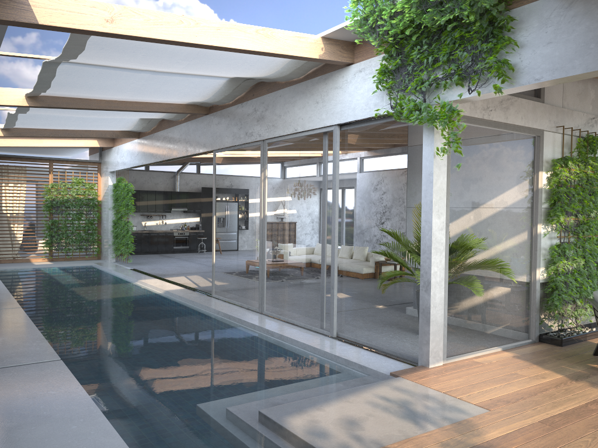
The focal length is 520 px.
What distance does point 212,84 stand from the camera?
8110 millimetres

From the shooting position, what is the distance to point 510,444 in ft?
11.8

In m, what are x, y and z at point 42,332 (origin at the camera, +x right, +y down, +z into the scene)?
(-3.46, 1.46, 7.00)

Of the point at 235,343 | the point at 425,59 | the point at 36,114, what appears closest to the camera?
the point at 425,59

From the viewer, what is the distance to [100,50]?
222 inches

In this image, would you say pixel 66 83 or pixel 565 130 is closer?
pixel 565 130

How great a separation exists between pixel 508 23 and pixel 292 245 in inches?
160

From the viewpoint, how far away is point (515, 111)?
19.9ft

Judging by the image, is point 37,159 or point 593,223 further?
point 37,159

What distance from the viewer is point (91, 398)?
14.3ft

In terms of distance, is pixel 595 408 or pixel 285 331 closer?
pixel 595 408

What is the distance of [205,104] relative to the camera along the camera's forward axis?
31.3 feet

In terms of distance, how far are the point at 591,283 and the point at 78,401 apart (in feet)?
20.3

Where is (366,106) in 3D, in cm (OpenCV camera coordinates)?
(80, -139, 612)

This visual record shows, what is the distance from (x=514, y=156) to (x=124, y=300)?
23.0ft

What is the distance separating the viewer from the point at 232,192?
899 centimetres

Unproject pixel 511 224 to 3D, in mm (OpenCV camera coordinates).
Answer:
(2529, 3, 6170)

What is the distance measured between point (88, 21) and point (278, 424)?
149 inches

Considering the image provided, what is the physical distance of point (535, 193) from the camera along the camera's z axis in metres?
6.43

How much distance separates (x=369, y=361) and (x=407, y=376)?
2.12 ft

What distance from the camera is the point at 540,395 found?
4581 mm

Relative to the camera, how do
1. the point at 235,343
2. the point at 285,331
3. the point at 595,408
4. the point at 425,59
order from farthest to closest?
the point at 285,331 > the point at 235,343 > the point at 425,59 > the point at 595,408

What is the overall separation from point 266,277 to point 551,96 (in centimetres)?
470
